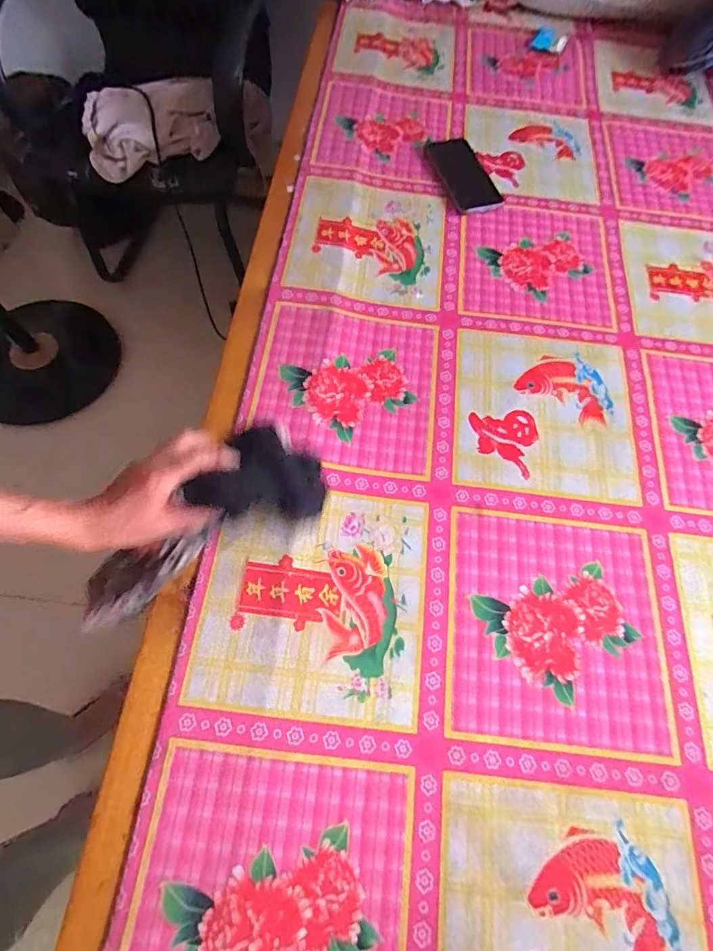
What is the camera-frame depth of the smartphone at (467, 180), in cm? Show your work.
Edges: (438, 141), (482, 210)
Real size across the view ≈ 13.3 cm
Size in the image = sqrt((482 - 438)^2 + (210 - 141)^2) = 82 px
Focal length ≈ 460 px
Depth = focal length * real size / size in the image = 460 * 13.3 / 82 = 74.6 cm
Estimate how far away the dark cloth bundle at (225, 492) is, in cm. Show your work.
Edges: (86, 588), (321, 461)
Real size across the view ≈ 27.7 cm
Size in the image = sqrt((321 - 86)^2 + (588 - 461)^2) = 267 px
Depth = focal length * real size / size in the image = 460 * 27.7 / 267 = 47.7 cm
